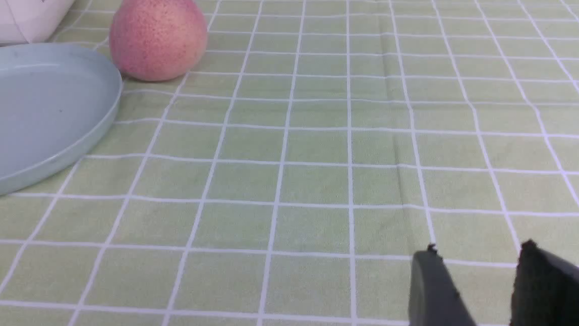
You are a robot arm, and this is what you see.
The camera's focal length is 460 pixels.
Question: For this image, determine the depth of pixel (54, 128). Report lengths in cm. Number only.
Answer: 35.8

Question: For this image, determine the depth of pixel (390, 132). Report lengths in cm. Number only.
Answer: 34.4

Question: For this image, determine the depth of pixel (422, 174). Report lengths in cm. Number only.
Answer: 30.8

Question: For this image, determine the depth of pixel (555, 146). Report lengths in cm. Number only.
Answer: 32.4

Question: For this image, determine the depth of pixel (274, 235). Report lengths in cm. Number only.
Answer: 27.6

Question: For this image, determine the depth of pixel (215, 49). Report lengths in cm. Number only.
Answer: 45.5

